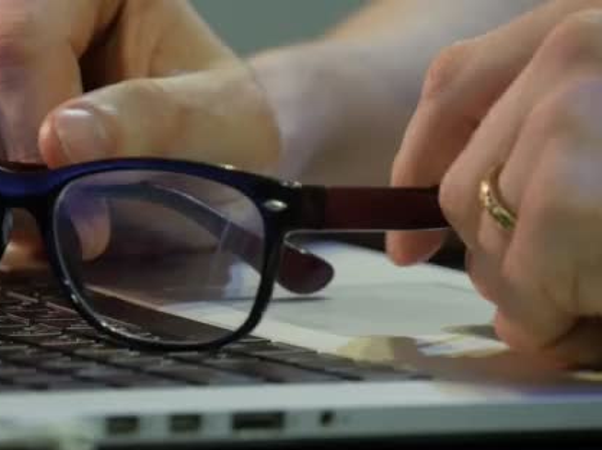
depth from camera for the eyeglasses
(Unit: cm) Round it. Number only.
53
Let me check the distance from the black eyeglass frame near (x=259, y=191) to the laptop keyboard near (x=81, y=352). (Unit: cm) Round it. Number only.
8
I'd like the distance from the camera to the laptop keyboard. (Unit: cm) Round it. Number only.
44
